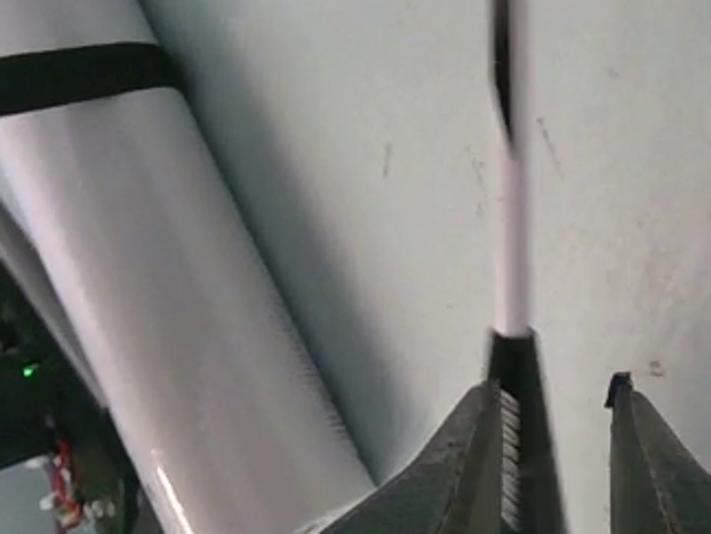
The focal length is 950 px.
- For point (246, 467) and point (180, 68), whose distance to the camera is larger? Answer in JSON.
- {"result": "point (180, 68)"}
- What's the camera's distance to point (502, 259), in inches? No need to be exact. Answer in JSON.
- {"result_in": 9}
- Judge whether point (206, 320) lies more than 8 inches away from the camera. Answer in JSON.
- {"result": true}
- what is distance of point (480, 368) to the camera
Report lengths in inches. No need to be exact. Answer in JSON.
- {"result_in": 10}
- Estimate the distance from the camera to point (311, 226). Report lengths in inches. No need to be exact. Answer in JSON.
- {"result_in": 13}
- Point (502, 259) and point (206, 320): distance, in inches? No need to be exact. Answer in JSON.
- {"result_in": 5}
- I need to know if point (331, 191) is closer than 30 inches to the camera. Answer in JSON.
- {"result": true}
